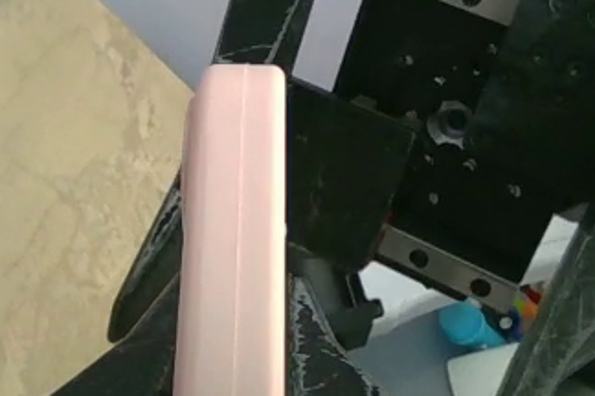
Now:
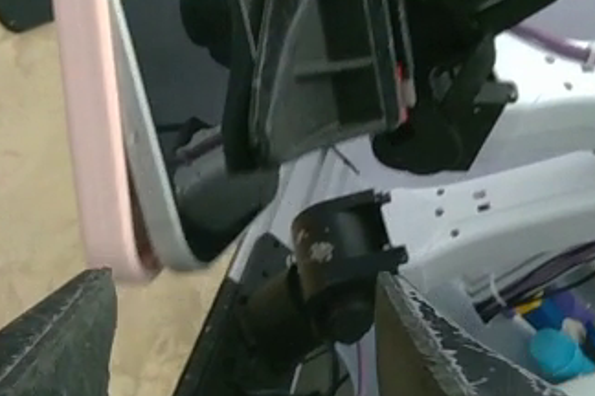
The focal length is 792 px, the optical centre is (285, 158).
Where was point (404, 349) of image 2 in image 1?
on the gripper
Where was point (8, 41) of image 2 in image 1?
out of view
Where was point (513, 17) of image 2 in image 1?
moved
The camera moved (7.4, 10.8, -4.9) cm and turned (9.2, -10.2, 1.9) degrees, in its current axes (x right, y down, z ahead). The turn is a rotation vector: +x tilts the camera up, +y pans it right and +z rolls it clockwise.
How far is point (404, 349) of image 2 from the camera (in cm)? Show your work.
Match in image 1: it moves with the camera, so can't triangulate
Depth ≈ 11.3 cm
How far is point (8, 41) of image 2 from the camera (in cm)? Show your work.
Match in image 1: out of view, so can't triangulate
Depth ≈ 62.6 cm
